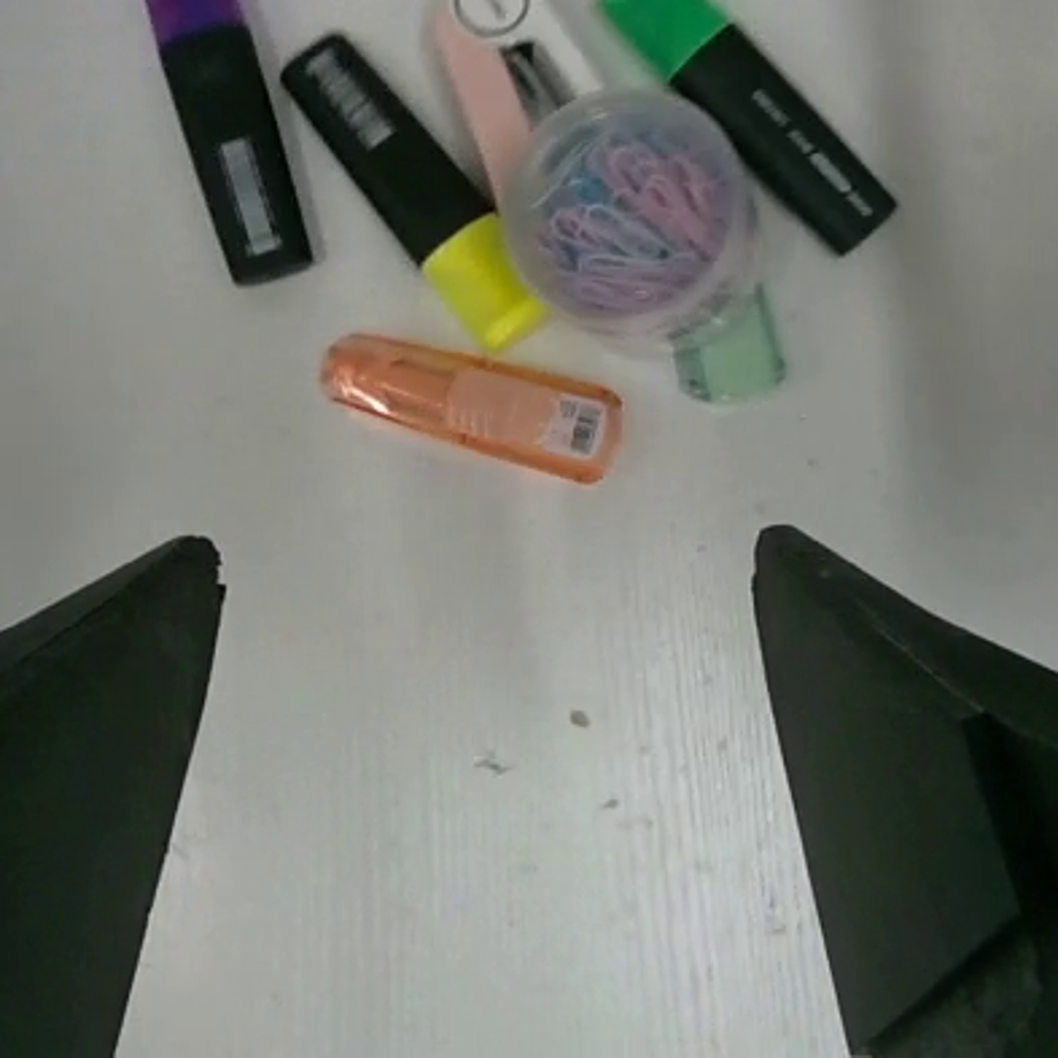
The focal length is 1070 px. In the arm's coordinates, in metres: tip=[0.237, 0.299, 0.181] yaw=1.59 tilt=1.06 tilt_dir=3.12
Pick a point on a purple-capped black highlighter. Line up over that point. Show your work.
Purple-capped black highlighter: at (208, 55)
Spot straight below the gripper: (476, 587)
Error right in the picture ≈ -0.075 m
Error up in the picture ≈ 0.149 m
Picture right, in the arm's axes = (cos(yaw), sin(yaw)) = (cos(1.59), sin(1.59)) = (-0.019, 1.000)
Picture up, in the arm's axes = (-sin(yaw), cos(yaw)) = (-1.000, -0.019)
Move = error right × picture right + error up × picture up = -0.075 × (-0.019, 1.000) + 0.149 × (-1.000, -0.019) = (-0.148, -0.078) m
New position = tip + move = (0.237, 0.299) + (-0.148, -0.078) = (0.089, 0.221) m
Distance to move = √((-0.148)² + (-0.078)²) = 0.167 m
Already lined up (within 0.02 m)? 0.167 ≥ 0.02, so no
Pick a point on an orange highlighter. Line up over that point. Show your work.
Orange highlighter: at (550, 424)
Spot straight below the gripper: (476, 587)
Error right in the picture ≈ 0.020 m
Error up in the picture ≈ 0.044 m
Picture right, in the arm's axes = (cos(yaw), sin(yaw)) = (cos(1.59), sin(1.59)) = (-0.019, 1.000)
Picture up, in the arm's axes = (-sin(yaw), cos(yaw)) = (-1.000, -0.019)
Move = error right × picture right + error up × picture up = 0.020 × (-0.019, 1.000) + 0.044 × (-1.000, -0.019) = (-0.044, 0.019) m
New position = tip + move = (0.237, 0.299) + (-0.044, 0.019) = (0.193, 0.318) m
Distance to move = √((-0.044)² + 0.019²) = 0.048 m
Already lined up (within 0.02 m)? 0.048 ≥ 0.02, so no
